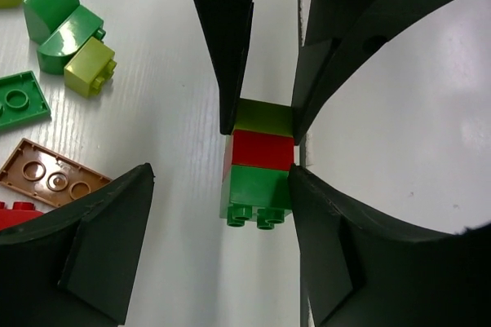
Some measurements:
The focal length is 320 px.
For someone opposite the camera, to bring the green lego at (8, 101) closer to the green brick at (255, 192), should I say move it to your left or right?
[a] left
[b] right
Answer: a
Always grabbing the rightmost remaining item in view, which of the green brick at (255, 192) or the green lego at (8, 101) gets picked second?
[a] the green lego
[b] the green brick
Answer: a
